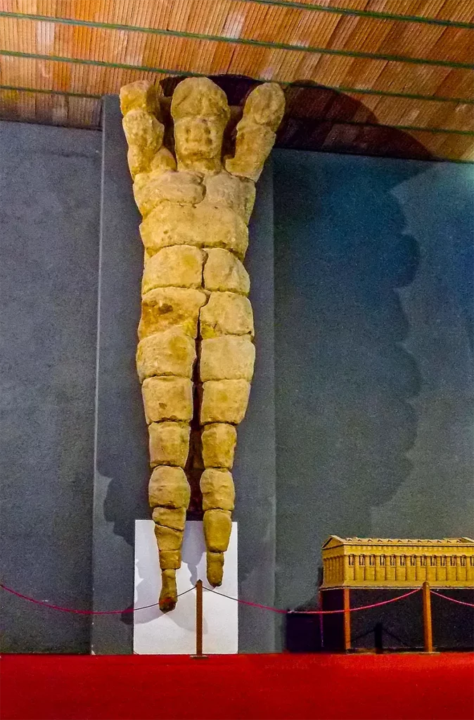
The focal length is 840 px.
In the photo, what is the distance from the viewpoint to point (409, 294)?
7660mm

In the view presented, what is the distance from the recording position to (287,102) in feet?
23.2

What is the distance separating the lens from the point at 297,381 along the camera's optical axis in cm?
722

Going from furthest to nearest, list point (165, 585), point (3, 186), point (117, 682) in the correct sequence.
point (3, 186) > point (165, 585) > point (117, 682)

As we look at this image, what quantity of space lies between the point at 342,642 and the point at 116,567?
1.80 m

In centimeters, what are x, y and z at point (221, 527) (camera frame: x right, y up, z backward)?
(-11, -121, -606)

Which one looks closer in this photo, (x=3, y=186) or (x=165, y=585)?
(x=165, y=585)

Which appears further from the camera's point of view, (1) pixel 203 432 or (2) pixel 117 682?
(1) pixel 203 432

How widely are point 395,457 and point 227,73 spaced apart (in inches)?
138

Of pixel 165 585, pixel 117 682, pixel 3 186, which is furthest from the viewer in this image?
pixel 3 186

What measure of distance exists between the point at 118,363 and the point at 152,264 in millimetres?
814

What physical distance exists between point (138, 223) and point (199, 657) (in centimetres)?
338

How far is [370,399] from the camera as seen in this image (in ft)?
24.0

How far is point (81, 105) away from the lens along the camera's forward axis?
23.1ft

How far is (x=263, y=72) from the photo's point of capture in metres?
6.79

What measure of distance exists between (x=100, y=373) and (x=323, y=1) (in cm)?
325

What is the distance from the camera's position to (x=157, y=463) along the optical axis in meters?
6.12

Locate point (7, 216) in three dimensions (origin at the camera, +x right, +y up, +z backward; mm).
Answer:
(-1910, 1197, -6961)

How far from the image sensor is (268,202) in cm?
709

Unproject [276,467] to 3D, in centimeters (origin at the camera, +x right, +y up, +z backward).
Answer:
(33, -89, -698)

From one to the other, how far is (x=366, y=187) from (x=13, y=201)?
3.17 m

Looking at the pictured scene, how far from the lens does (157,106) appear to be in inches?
259
